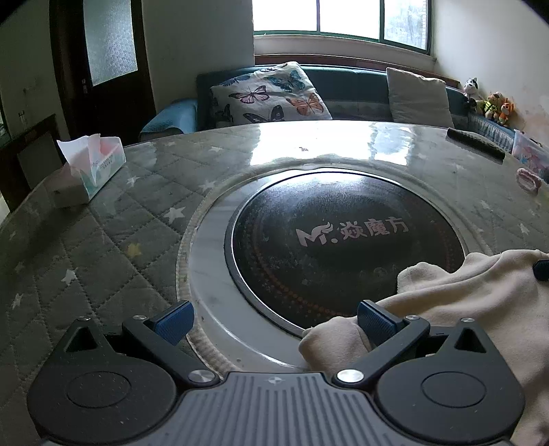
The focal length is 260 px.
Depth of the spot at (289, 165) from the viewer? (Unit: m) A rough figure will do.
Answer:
0.3
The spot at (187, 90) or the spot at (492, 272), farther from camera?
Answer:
spot at (187, 90)
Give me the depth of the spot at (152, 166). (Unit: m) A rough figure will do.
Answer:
0.3
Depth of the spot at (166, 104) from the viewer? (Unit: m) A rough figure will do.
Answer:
1.5
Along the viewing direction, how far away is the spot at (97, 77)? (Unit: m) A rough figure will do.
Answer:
1.5
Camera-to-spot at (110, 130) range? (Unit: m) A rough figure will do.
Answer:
1.7
